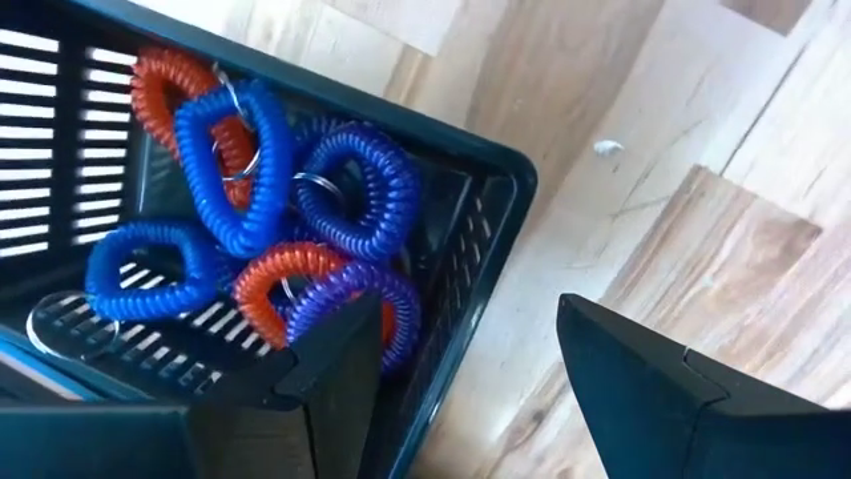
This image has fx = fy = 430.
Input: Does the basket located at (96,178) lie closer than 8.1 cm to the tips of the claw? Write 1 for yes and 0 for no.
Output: 0
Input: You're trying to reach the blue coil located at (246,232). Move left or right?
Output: Confirmed: left.
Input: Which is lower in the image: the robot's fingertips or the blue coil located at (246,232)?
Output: The robot's fingertips are lower in the image.
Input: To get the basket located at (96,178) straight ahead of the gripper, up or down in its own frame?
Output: Move the gripper up.
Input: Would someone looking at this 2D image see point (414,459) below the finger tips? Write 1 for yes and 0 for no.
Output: 1.
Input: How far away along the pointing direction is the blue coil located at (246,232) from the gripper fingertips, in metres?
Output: Something like 0.029 m.
